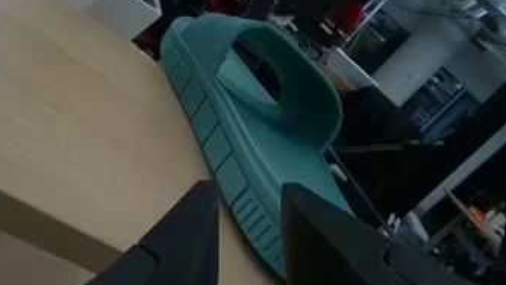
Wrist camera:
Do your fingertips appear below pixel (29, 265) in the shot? No.
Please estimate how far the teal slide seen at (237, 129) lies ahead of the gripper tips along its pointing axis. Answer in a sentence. The approach-axis offset between the TCP and the teal slide seen at (237, 129) is 0.139 m.
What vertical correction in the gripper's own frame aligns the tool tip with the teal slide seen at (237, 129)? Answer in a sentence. The up/down move of the end effector in its own frame that lines it up with the teal slide seen at (237, 129) is 0.033 m down.
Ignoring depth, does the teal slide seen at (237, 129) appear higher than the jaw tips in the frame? Yes.
